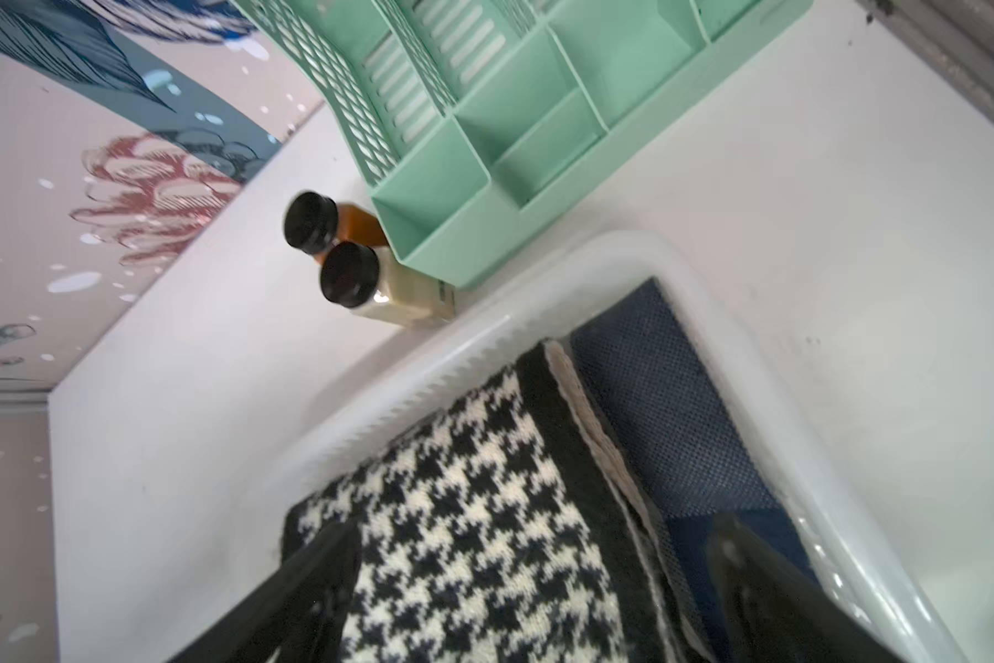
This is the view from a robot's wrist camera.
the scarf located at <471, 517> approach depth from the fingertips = 0.07 m
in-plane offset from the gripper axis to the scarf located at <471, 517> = Left: 0.03 m, down: 0.08 m
